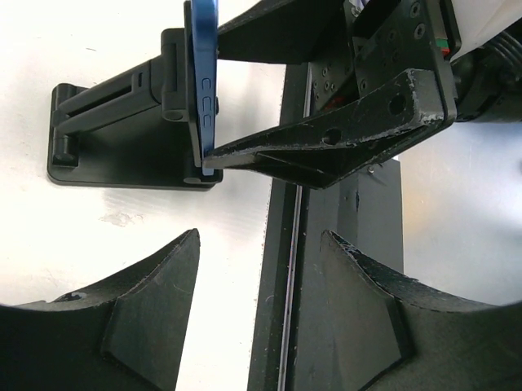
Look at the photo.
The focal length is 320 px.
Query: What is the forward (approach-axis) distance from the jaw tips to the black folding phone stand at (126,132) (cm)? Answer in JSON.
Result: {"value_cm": 10.2}
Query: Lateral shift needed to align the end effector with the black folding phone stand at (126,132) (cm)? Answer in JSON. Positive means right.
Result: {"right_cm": -9.7}
